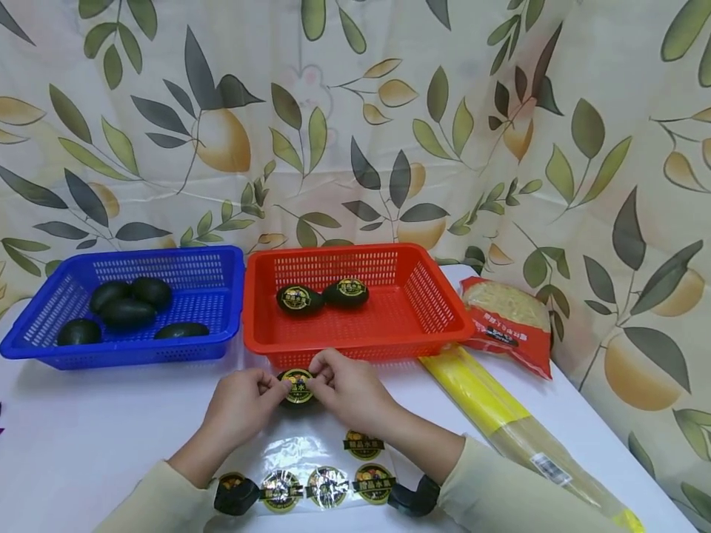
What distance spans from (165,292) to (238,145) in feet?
1.121

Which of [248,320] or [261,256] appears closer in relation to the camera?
[248,320]

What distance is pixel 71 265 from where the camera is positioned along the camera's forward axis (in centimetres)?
61.4

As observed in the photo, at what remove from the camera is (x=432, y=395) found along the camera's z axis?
0.620 m

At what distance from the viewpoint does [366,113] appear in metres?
0.571

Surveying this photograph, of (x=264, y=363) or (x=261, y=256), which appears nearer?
(x=264, y=363)

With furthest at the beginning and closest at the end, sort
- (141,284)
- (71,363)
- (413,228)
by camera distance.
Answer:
(413,228) > (141,284) > (71,363)

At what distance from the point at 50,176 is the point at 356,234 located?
0.553 m

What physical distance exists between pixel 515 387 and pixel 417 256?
0.290 meters

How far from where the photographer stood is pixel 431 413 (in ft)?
2.034

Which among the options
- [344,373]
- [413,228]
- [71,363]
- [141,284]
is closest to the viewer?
[344,373]

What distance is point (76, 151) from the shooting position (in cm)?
50.4

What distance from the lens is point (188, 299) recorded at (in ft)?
2.283

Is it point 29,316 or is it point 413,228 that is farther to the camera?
point 413,228

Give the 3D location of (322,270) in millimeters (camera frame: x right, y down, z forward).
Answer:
(-78, 11, 839)

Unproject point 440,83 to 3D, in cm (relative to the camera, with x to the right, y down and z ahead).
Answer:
(13.2, -32.3, 59.3)

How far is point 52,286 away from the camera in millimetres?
554

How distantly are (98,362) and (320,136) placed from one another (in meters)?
0.540

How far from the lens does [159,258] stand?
0.675 m

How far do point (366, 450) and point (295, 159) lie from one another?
0.513 metres

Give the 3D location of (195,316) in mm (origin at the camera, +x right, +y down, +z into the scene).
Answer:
(-311, 109, 656)

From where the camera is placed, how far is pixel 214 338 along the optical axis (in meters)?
0.499

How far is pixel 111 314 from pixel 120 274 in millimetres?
111
